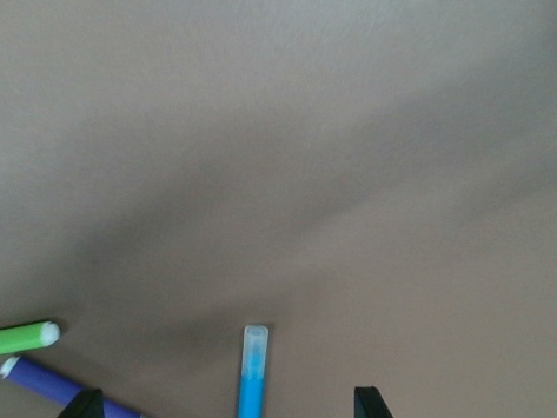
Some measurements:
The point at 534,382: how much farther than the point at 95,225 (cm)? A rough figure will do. 5 cm
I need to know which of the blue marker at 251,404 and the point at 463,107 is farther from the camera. the blue marker at 251,404
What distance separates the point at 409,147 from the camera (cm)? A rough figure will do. 27 cm
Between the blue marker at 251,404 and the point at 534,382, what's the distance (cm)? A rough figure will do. 20 cm
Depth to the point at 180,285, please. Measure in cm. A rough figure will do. 29 cm
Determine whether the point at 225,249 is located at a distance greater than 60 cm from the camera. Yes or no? no
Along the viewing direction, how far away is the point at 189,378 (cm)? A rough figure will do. 31 cm
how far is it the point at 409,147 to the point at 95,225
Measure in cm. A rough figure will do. 19 cm
